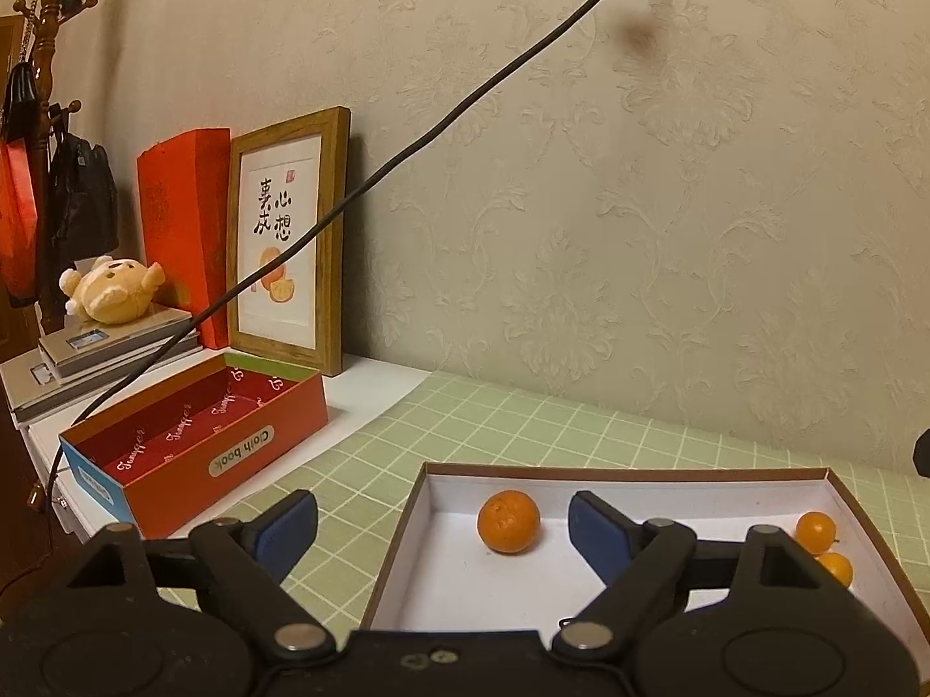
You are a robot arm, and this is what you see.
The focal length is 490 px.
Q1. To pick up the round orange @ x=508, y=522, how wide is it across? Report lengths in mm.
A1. Around 44 millimetres, I'd say.

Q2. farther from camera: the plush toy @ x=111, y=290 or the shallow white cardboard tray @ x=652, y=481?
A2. I'd go with the plush toy.

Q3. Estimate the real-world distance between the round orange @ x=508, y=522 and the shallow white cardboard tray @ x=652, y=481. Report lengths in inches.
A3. About 4.4 inches apart.

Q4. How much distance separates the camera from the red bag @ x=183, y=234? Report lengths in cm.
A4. The red bag @ x=183, y=234 sits about 69.5 centimetres away.

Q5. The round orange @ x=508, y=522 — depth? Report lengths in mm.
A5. Its depth is about 308 millimetres.

